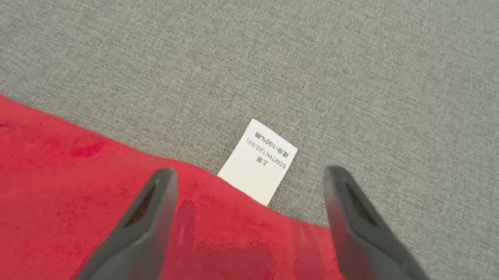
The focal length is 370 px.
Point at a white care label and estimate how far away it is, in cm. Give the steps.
Pixel: (254, 169)
Endpoints: (242, 190), (276, 134)
Size in the image = √((276 − 242)² + (190 − 134)²) = 66 px
True size ≈ 3.0 cm
Depth = focal length × true size ÷ size in the image = 370 × 3.0 ÷ 66 = 16.8 cm
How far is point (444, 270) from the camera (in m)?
0.17
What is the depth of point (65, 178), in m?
0.16
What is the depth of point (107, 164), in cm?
16.3
